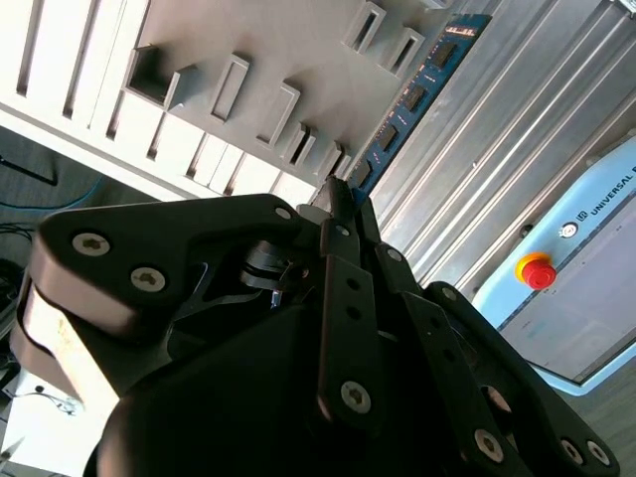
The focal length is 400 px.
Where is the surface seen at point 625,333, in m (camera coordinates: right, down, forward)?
(0.365, 0.116, 0.460)

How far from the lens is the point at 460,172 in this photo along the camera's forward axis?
0.385 meters

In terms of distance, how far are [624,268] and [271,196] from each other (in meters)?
0.448

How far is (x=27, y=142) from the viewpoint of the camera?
3.791 ft

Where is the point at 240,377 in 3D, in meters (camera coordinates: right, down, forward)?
(-0.013, 0.025, 0.069)

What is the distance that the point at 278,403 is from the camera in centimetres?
6.8

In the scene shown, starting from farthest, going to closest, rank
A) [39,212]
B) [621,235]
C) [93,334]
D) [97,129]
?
1. [39,212]
2. [621,235]
3. [97,129]
4. [93,334]

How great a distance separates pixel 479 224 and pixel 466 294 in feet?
0.292

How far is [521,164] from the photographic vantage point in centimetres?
38.2

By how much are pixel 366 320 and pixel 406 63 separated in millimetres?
281

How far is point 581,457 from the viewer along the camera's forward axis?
83 millimetres

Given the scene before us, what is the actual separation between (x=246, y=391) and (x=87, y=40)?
1.202 ft

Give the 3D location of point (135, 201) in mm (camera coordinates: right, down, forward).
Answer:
(-576, -109, 1247)

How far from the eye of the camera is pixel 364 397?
0.070 m

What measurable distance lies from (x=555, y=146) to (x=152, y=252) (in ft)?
1.319

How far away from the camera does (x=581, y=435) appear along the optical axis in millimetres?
89

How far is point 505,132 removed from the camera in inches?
14.42

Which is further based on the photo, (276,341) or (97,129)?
(97,129)

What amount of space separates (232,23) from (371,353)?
0.315m

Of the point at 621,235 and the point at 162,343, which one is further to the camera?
the point at 621,235

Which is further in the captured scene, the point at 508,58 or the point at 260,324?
the point at 508,58

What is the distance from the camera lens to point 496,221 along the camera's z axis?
412 millimetres

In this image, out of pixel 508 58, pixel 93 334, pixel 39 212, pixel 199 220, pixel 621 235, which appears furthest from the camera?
pixel 39 212
